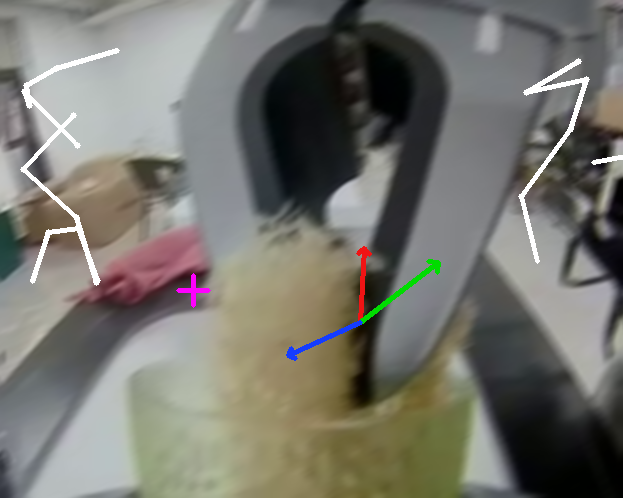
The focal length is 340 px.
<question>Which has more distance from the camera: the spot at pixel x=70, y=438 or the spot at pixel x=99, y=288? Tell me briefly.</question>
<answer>The spot at pixel x=99, y=288 is the farther one.</answer>
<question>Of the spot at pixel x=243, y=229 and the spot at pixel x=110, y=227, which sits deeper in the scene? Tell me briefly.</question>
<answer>the spot at pixel x=110, y=227</answer>
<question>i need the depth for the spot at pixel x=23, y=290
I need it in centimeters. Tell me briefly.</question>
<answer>It's roughly 210.0 centimetres from the lens.</answer>
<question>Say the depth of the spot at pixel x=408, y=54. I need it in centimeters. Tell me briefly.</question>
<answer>It's roughly 10.3 centimetres from the lens.</answer>
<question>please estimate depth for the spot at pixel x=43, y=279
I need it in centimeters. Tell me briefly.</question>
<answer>About 223.2 centimetres.</answer>
